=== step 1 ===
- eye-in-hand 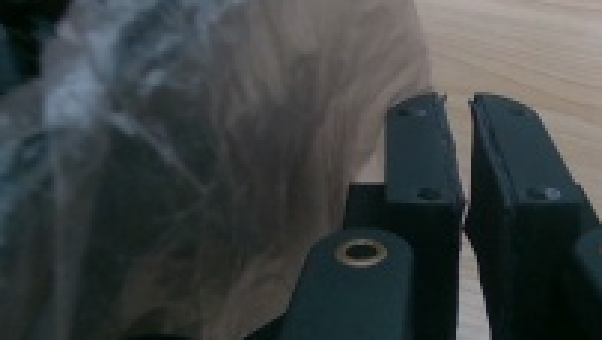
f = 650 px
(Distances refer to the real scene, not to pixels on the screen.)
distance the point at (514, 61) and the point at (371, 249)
197 mm.

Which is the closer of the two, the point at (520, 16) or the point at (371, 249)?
The point at (371, 249).

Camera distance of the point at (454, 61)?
253 mm.

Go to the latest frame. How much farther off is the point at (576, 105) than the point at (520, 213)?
153 mm.

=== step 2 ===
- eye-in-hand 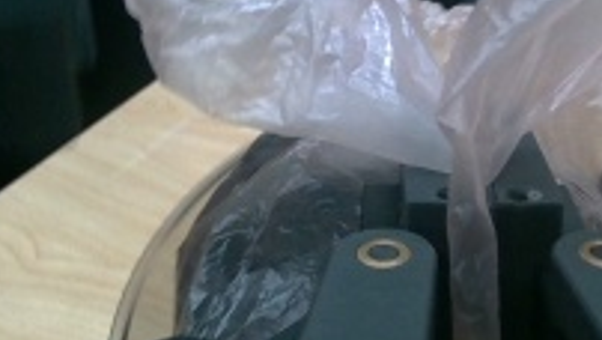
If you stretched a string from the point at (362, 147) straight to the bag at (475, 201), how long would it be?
23 mm.

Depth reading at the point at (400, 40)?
104 mm.

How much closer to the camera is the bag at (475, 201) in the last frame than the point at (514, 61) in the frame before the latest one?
166 mm.

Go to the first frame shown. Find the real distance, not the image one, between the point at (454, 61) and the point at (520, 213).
191 mm.

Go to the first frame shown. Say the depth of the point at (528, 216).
72 mm.

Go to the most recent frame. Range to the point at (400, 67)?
100 mm.

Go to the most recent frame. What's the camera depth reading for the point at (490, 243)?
78 mm.

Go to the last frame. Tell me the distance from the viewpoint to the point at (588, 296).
62 mm.

